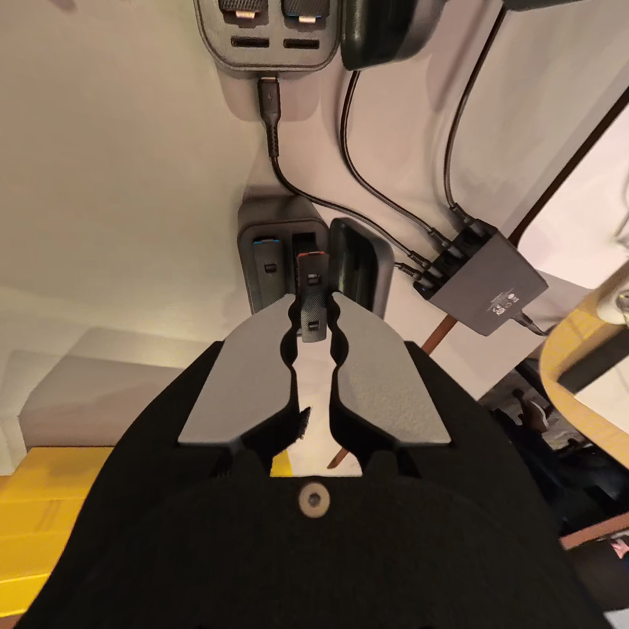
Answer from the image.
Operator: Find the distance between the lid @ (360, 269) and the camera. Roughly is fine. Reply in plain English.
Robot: The camera sees the lid @ (360, 269) at a depth of 5in.
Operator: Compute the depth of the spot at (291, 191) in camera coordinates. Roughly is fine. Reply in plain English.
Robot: The camera sees the spot at (291, 191) at a depth of 6in.
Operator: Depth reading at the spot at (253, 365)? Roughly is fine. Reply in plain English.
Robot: The spot at (253, 365) appears at a camera distance of 3in.
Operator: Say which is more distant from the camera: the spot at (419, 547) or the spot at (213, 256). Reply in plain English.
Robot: In this photo, of the spot at (419, 547) and the spot at (213, 256), the more distant one is the spot at (213, 256).
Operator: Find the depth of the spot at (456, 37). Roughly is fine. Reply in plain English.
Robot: The camera is separated from the spot at (456, 37) by 5in.
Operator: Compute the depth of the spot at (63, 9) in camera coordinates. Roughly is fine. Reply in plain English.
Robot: In camera coordinates, the spot at (63, 9) has a depth of 4in.
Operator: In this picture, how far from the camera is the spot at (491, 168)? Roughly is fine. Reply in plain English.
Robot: In this image, the depth of the spot at (491, 168) is roughly 7in.
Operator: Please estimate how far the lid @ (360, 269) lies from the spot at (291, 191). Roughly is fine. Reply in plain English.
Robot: The lid @ (360, 269) and the spot at (291, 191) are 3in apart.
